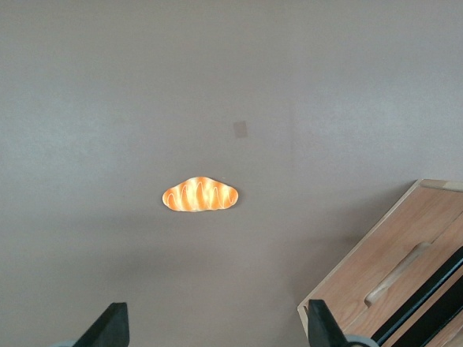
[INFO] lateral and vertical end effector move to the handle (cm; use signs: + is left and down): -23, 8
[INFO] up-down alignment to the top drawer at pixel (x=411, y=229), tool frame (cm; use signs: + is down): 5
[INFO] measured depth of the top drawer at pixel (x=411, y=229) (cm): 46
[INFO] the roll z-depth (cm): 53
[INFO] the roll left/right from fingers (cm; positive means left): 5
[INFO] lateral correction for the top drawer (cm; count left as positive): -27
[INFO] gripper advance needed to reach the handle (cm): 14
